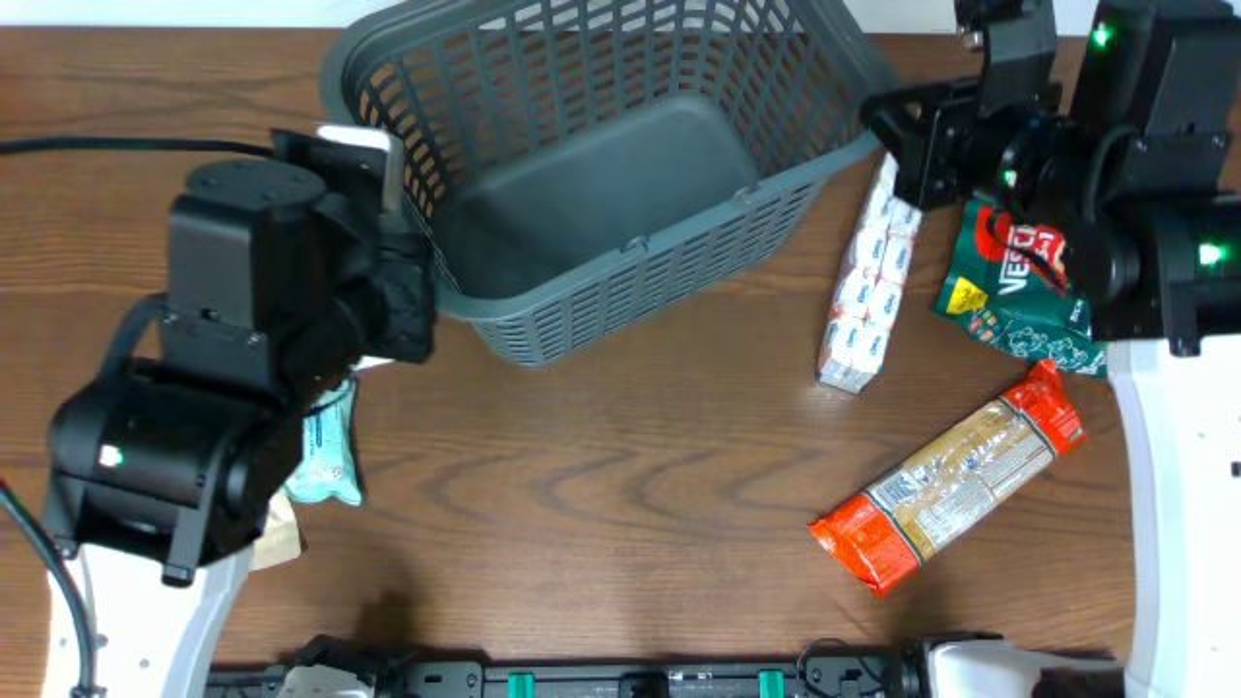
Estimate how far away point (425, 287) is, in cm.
49.6
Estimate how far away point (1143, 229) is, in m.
0.388
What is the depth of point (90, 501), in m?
0.349
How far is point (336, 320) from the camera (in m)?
0.455
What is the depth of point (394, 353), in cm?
51.9
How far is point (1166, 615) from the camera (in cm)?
40.4
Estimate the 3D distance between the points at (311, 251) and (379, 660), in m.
0.420
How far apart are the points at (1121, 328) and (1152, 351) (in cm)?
2.0
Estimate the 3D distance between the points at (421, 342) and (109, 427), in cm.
18.7
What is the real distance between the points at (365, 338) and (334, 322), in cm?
3.2
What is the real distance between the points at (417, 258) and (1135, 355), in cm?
36.5
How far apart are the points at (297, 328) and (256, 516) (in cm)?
9.3
